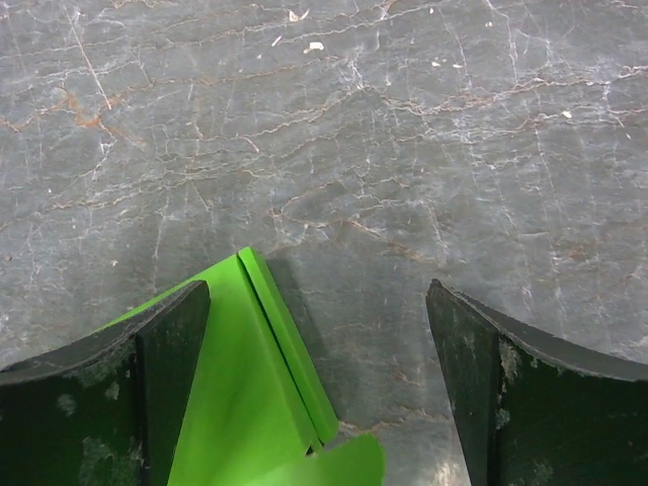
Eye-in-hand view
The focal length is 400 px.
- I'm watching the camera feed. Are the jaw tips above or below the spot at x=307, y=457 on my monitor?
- above
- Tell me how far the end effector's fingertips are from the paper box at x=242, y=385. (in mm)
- 42 mm
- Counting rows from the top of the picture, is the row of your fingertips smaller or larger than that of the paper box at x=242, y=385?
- smaller
